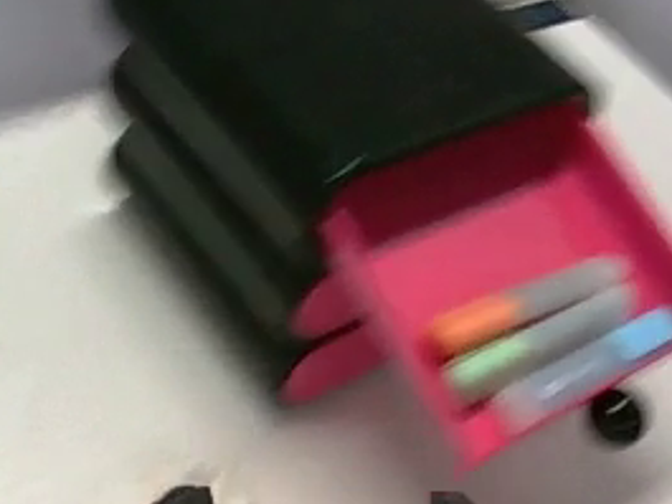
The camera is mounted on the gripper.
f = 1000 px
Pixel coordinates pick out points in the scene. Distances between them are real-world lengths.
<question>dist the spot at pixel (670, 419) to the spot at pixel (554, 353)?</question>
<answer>about 0.180 m</answer>
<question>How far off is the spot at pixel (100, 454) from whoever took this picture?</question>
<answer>about 0.533 m</answer>
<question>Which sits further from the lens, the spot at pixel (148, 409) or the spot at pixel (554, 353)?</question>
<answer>the spot at pixel (148, 409)</answer>
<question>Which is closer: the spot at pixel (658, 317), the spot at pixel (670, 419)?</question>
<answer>the spot at pixel (658, 317)</answer>
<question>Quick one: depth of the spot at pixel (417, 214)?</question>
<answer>about 0.505 m</answer>
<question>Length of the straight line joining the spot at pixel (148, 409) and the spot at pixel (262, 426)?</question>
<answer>about 0.065 m</answer>
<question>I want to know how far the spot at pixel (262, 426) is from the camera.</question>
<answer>about 0.562 m</answer>
